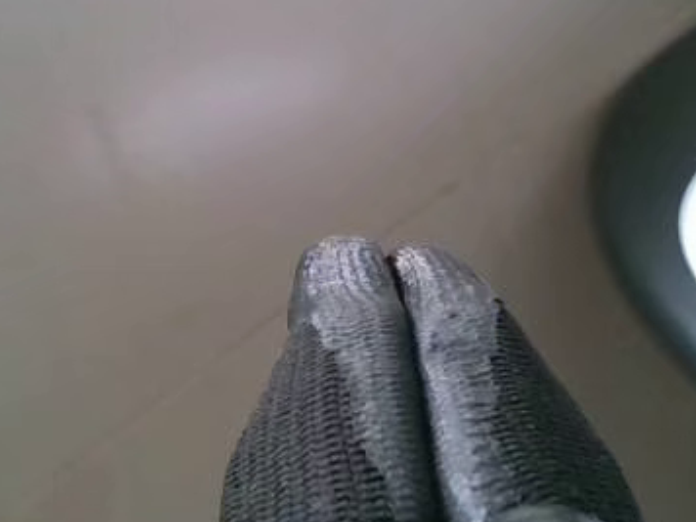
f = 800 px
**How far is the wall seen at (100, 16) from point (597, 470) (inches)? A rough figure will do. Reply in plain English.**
distance from the wall seen at (100, 16) to point (597, 470) is roughly 10 inches

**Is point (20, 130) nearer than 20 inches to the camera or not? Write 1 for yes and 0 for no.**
1

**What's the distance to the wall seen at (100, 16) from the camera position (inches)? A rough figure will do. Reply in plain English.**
Measured from the camera, the wall seen at (100, 16) is 10 inches away.

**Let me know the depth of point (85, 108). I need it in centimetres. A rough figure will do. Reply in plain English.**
The estimated depth of point (85, 108) from the camera is 26 centimetres.

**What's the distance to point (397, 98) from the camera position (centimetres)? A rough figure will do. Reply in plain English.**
Relative to the camera, point (397, 98) sits at a depth of 36 centimetres.

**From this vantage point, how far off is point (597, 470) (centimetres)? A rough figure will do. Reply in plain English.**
The distance between the lens and point (597, 470) is 6 centimetres.

